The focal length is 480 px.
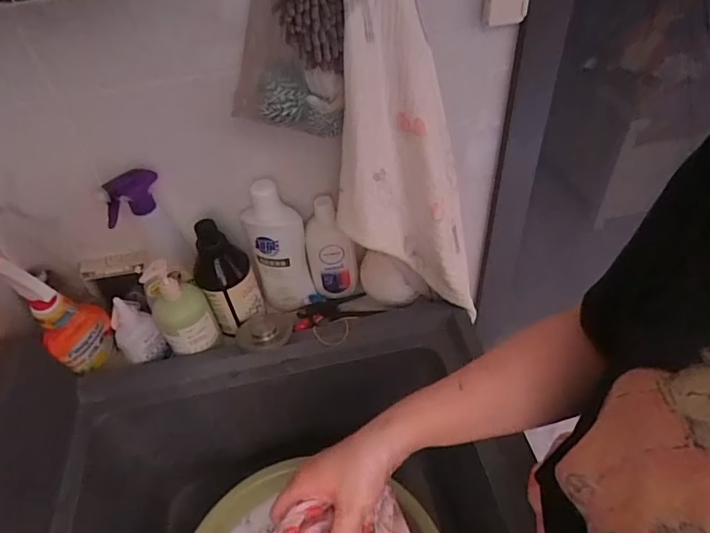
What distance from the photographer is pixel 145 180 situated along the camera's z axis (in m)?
0.615

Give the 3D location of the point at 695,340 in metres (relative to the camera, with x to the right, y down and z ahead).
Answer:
(0.275, 0.060, 0.400)

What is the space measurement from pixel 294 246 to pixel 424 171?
22.0cm

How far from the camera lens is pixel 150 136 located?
635 mm

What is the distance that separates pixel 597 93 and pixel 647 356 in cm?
154.7

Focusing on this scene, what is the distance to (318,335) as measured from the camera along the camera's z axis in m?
0.716

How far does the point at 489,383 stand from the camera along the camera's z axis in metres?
0.429

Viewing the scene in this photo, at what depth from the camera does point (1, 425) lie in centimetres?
56.2

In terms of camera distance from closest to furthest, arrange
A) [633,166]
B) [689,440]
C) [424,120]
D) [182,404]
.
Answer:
[689,440] → [424,120] → [182,404] → [633,166]

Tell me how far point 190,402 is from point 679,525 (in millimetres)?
599

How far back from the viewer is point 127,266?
28.30 inches

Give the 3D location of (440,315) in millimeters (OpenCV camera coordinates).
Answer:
(128, 74, 731)

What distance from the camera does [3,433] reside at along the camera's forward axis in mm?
562

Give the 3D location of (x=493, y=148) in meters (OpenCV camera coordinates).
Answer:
(0.204, -0.175, 0.724)

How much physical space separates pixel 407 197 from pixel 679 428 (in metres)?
0.419

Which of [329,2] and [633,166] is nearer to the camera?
[329,2]

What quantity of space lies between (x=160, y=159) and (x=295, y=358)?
1.134ft

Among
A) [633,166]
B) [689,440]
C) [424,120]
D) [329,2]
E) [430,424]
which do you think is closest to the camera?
[689,440]

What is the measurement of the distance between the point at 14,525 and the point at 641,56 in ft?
6.393

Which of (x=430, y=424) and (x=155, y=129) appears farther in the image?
(x=155, y=129)

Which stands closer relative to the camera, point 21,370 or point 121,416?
point 21,370

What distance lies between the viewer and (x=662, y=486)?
0.881 ft

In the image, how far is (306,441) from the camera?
2.498 feet
